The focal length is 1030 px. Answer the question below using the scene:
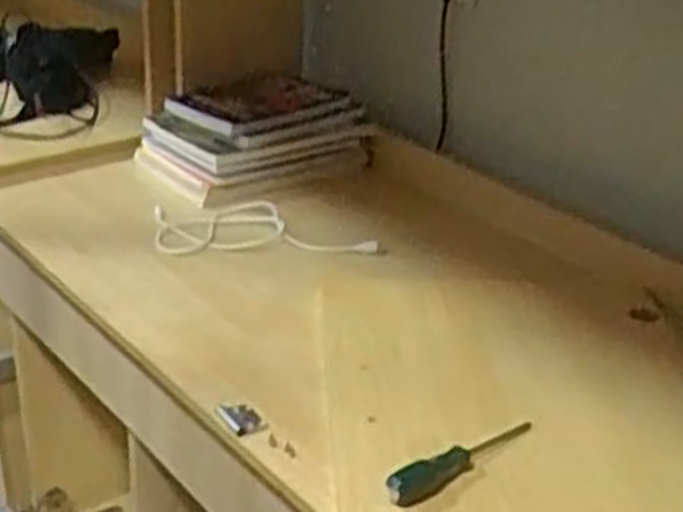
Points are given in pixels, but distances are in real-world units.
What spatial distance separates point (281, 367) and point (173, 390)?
0.401ft

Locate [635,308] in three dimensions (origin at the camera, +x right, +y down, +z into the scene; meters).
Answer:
(0.341, 0.063, 1.248)

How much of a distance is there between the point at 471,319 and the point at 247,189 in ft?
1.392

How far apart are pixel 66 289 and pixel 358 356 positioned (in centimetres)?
40.2

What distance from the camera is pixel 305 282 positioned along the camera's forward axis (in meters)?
1.274

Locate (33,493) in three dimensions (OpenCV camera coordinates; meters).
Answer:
(-0.539, 0.414, 1.734)

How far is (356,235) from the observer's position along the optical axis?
1387mm

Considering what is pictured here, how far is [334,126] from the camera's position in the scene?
1.520 meters

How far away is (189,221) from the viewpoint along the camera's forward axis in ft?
4.547

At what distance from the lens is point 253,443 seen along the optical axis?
3.233ft

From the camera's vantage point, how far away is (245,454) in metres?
0.995

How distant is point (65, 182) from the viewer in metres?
1.525

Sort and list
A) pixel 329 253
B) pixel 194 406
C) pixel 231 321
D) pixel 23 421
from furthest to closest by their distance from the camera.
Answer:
pixel 23 421 > pixel 329 253 > pixel 231 321 > pixel 194 406

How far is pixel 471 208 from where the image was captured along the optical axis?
4.822 ft

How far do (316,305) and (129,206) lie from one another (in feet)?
1.263

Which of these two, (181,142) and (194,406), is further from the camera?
(181,142)

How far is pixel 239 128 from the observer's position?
1.485 m

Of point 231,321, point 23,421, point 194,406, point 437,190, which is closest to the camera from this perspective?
point 194,406

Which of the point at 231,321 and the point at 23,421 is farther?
the point at 23,421

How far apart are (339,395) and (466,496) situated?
0.597 ft

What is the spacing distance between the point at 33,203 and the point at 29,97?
45.5 centimetres

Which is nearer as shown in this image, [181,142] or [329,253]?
[329,253]

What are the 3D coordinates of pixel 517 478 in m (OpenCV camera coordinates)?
(0.160, 0.203, 0.941)
